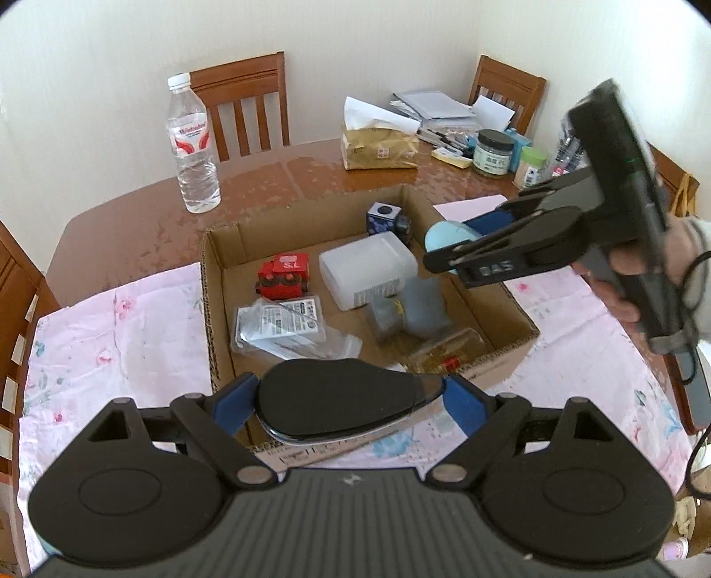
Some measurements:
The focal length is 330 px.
In terms of distance to the camera, which is greater: the surface at [293, 99] or the surface at [394, 456]?
(A) the surface at [293, 99] (B) the surface at [394, 456]
A
Which one is farther, camera-wise: the surface at [142, 338] or the surface at [122, 62]?
(A) the surface at [142, 338] (B) the surface at [122, 62]
B
Estimate the real-world distance between the surface at [414, 35] and the surface at [394, 456].
(A) 267cm (B) 149cm
B
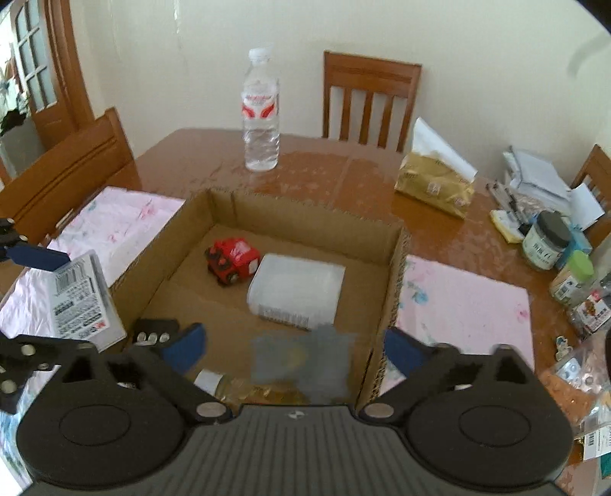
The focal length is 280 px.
In terms of distance to the camera, which is greater: the surface at [498, 198] or the surface at [238, 266]?
(A) the surface at [498, 198] (B) the surface at [238, 266]
A
Which one is farther, camera-wise: the surface at [381, 353] or the surface at [469, 129]?
(A) the surface at [469, 129] (B) the surface at [381, 353]
A
Estimate the real-world distance between the surface at [238, 266] and the surface at [242, 34].
(A) 58cm (B) 120cm
B
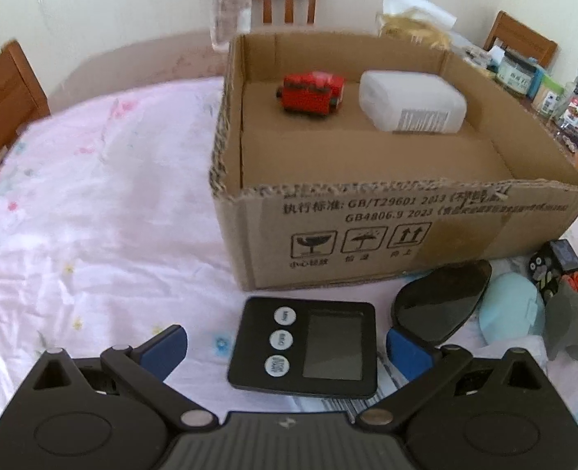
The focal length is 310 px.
In terms of distance to the camera, which is greater: the surface at [163, 19] or the surface at [405, 406]?
(A) the surface at [405, 406] (B) the surface at [163, 19]
B
Which one is farther, camera-wise: the surface at [109, 118] or the surface at [343, 397]?
(A) the surface at [109, 118] (B) the surface at [343, 397]
A
Estimate the real-world distance between the surface at [109, 118] and the surface at [343, 397].
(A) 50cm (B) 73cm (C) 34cm
C
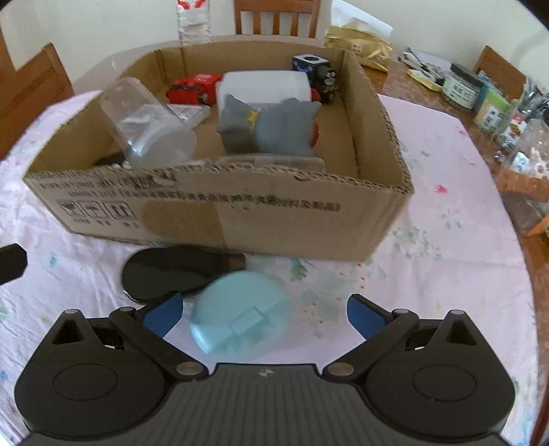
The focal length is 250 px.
In terms of distance to the camera, which is greater: the surface at [306, 82] or the surface at [242, 251]?
(A) the surface at [306, 82] (B) the surface at [242, 251]
A
Which one is farther, camera-wise: the surface at [351, 65] or the surface at [58, 214]?
(A) the surface at [58, 214] (B) the surface at [351, 65]
B
Estimate the real-world distance between the surface at [351, 65] and the surface at [304, 328].
(A) 26cm (B) 16cm
A
